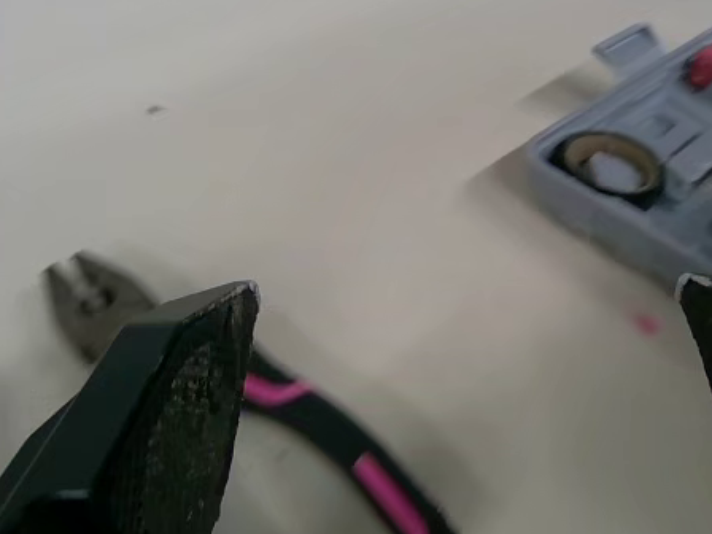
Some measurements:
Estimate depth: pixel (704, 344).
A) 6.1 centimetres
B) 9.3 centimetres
B
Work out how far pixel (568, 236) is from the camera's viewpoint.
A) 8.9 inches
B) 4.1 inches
A
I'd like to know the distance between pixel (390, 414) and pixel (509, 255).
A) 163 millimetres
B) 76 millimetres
B
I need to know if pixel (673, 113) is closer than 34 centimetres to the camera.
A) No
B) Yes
B
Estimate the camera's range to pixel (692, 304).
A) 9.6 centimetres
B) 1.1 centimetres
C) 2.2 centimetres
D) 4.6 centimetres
A
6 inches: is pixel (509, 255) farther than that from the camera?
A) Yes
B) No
A
